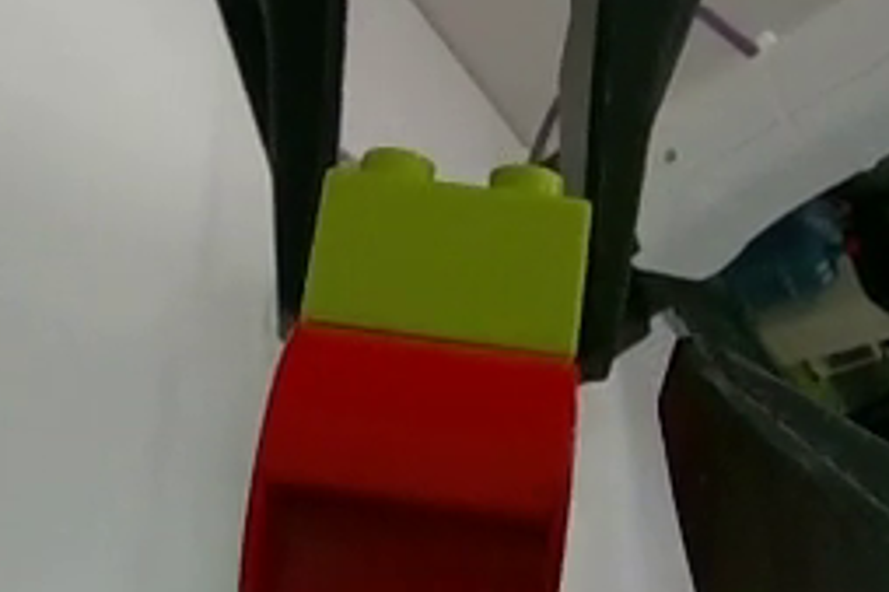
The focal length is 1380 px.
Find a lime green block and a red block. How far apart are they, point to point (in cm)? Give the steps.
Lime green block: pixel (418, 257), depth ≈ 16.1 cm
Red block: pixel (411, 474), depth ≈ 13.7 cm
Offset in the image plane ≈ 2.1 cm
Depth offset = 16.1 − 13.7 = 2.4 cm
Distance = √(offset in the image plane² + depth offset²) = √(2.1² + 2.4²) = 3.2 cm
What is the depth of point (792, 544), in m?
0.107
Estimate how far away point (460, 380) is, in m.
0.147
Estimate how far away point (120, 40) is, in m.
0.592
